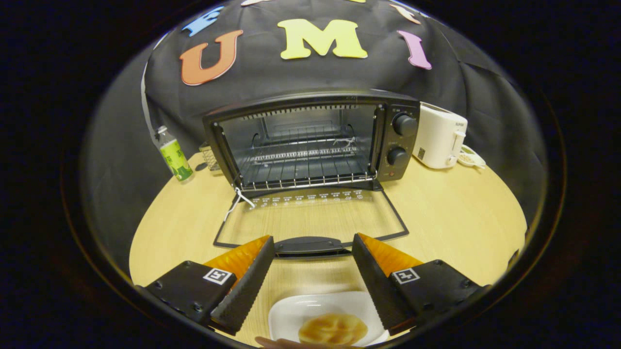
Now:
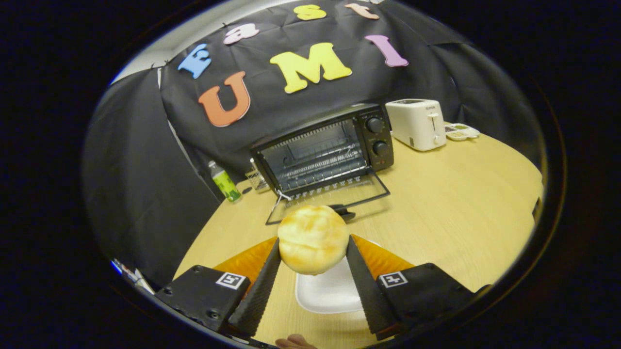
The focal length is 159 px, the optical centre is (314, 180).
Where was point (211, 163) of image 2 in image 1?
[162, 128]
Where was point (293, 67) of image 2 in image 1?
[301, 34]
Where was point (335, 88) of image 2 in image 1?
[342, 67]
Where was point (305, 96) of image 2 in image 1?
[303, 66]
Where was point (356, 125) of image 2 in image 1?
[380, 117]
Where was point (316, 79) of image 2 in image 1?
[323, 52]
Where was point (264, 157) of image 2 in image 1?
[222, 131]
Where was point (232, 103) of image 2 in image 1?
[213, 61]
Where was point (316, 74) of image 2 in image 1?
[325, 47]
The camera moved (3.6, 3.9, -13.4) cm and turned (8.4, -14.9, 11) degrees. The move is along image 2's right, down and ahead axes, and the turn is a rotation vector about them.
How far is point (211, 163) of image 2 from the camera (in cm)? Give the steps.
In image 1: (162, 128)
Lens distortion: too large to triangulate
Estimated depth ≈ 49.9 cm
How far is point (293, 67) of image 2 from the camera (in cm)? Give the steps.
In image 1: (301, 34)
Lens distortion: too large to triangulate
Estimated depth ≈ 58.4 cm
